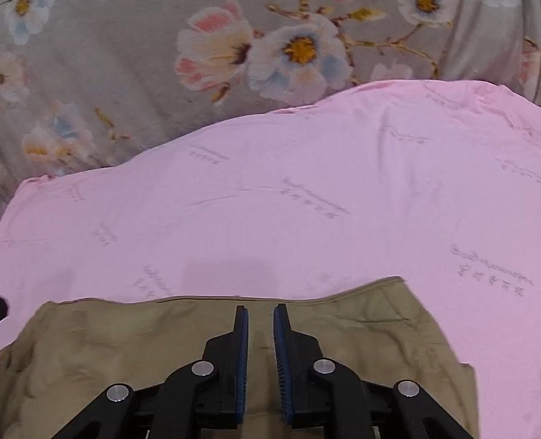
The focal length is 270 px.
- From where this photo was taken, how far away is the spot at (148, 195)?
1: 23.9 cm
2: 46.0 cm
- 2
- The spot at (407, 220) to the spot at (108, 167), how far?
1: 36.5 cm
2: 70.8 cm
3: 137.5 cm
- 2
- Estimate the depth separation of the spot at (275, 77) relative to the spot at (424, 227).
1: 15.7 cm
2: 8.9 cm
3: 27.7 cm
- 3
- Distance of the spot at (47, 146) from the lens?
1: 25.9 cm
2: 55.8 cm
- 2
